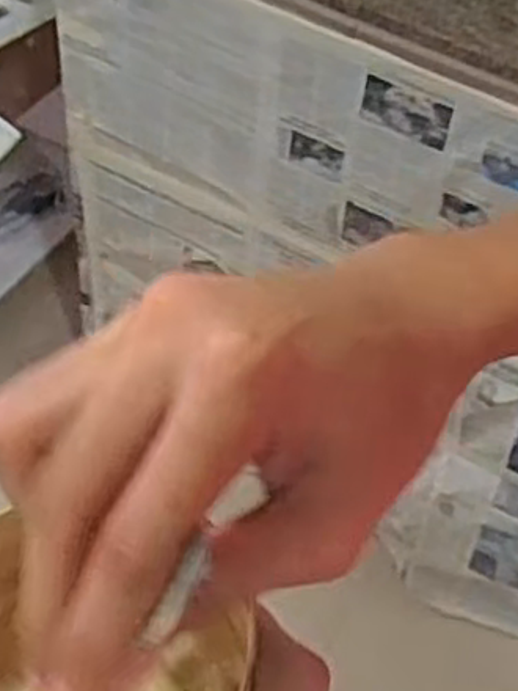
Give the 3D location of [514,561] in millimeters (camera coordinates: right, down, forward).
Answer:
(339, 282, 1437)

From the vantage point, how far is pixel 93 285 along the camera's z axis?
1589 millimetres

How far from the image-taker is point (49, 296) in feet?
6.247

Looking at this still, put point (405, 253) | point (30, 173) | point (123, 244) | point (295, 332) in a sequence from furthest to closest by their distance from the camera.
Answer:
point (30, 173) > point (123, 244) > point (405, 253) > point (295, 332)

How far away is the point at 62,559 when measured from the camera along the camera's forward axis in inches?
9.75

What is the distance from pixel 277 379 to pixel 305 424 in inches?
0.58

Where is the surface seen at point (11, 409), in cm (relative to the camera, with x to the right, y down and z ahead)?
(-5.7, 1.4, 25.1)

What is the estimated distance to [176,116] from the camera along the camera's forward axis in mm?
1253

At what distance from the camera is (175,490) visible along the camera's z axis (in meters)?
0.231

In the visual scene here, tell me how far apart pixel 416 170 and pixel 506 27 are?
193 mm

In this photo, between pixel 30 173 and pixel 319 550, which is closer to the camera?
pixel 319 550

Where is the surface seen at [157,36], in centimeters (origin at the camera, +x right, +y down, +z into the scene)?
(-11.7, -35.3, 118.4)

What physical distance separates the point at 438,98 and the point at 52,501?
848mm

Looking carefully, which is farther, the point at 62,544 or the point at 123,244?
the point at 123,244

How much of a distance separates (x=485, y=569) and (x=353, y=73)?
2.435 feet

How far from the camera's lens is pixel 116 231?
148.2cm

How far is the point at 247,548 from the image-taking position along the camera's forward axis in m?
0.257

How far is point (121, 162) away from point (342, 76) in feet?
1.362

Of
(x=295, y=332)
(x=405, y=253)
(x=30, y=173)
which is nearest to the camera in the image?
(x=295, y=332)

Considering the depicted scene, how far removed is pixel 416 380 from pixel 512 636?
1.369 metres

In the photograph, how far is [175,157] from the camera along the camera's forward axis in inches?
51.46

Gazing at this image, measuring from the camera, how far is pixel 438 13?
3.183 ft

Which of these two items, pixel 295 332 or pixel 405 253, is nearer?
pixel 295 332
